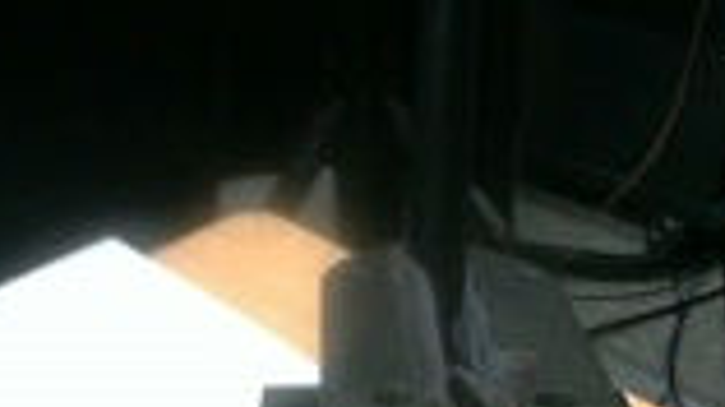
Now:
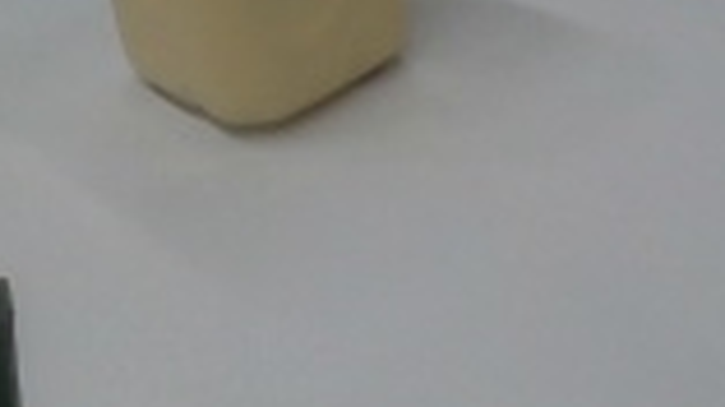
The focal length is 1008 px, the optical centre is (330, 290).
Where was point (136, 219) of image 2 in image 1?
out of view
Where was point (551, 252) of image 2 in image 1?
out of view
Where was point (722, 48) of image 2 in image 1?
out of view
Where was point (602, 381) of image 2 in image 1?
out of view
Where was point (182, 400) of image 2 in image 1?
out of view
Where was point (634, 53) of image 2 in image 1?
out of view
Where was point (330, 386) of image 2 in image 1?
out of view
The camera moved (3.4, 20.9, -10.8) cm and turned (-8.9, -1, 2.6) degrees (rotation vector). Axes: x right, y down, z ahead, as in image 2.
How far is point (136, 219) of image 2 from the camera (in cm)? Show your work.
Match in image 1: out of view, so can't triangulate
Depth ~ 30.8 cm
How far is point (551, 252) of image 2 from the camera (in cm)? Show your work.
Match in image 1: out of view, so can't triangulate
Depth ~ 27.8 cm
